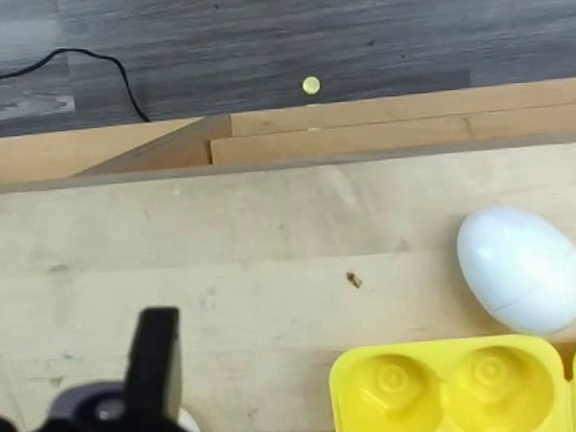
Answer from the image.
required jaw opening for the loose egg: 0.062 meters.
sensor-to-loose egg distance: 0.316 meters.
